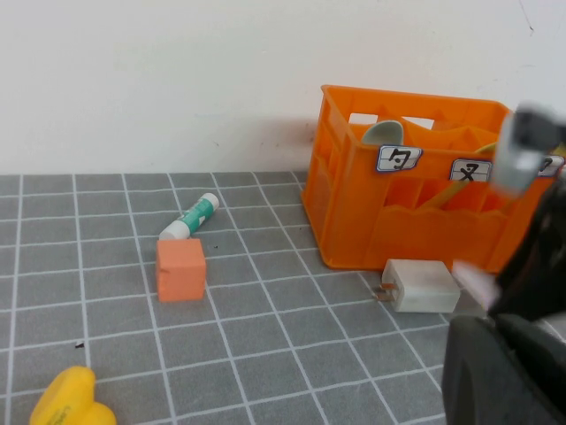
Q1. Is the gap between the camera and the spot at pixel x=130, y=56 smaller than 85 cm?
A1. Yes.

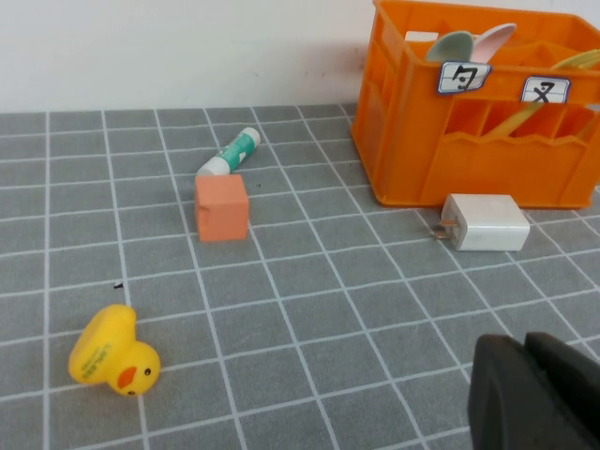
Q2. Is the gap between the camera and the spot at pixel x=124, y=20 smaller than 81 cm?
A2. Yes.

